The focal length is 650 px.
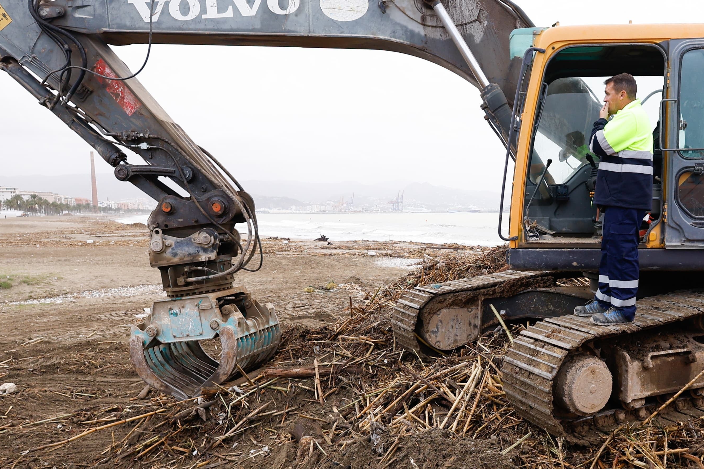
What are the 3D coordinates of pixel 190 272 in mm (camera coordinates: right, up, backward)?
(-1255, -326, -5620)

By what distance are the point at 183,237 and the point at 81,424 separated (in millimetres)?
1635

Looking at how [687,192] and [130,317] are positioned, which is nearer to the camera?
[687,192]

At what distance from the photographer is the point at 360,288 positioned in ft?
39.7

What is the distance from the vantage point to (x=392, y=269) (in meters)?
15.7

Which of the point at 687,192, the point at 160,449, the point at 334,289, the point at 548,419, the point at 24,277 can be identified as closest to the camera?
the point at 548,419

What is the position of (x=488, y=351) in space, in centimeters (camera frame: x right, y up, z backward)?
(99, -85, -462)

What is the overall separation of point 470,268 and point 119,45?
3.81 meters

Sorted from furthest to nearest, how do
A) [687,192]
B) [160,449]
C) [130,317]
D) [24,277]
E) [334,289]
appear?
1. [24,277]
2. [334,289]
3. [130,317]
4. [160,449]
5. [687,192]

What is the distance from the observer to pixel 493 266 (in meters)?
7.03

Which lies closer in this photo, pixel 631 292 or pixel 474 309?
pixel 631 292

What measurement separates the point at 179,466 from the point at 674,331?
11.1ft

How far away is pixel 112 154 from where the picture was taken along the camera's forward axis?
19.1 feet

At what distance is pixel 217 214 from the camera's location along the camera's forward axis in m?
5.59

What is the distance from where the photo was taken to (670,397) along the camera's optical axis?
358 centimetres

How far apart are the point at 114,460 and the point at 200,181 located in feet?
7.21

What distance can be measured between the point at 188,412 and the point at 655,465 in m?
3.35

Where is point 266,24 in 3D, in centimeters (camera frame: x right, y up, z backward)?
(-61, 160, -537)

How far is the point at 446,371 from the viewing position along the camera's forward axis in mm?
4432

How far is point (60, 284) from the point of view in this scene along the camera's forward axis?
1489cm

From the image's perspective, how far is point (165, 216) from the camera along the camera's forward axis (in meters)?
5.58

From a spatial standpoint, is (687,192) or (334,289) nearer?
(687,192)

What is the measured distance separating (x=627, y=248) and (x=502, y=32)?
2227mm
